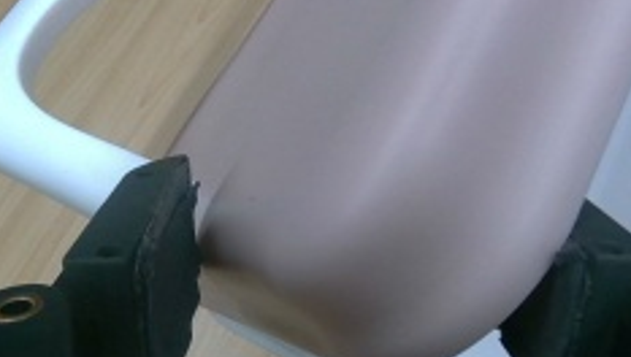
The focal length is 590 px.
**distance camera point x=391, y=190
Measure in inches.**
Point x=391, y=190 sits about 3.1in away.

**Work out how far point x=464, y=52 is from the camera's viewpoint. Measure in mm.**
Depth: 83mm.

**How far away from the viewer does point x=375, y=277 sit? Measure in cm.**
Around 8.1cm.

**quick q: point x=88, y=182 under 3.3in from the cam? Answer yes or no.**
No

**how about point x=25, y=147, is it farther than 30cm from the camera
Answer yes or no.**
No

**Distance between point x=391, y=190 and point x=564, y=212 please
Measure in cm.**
It comes to 2.6cm.

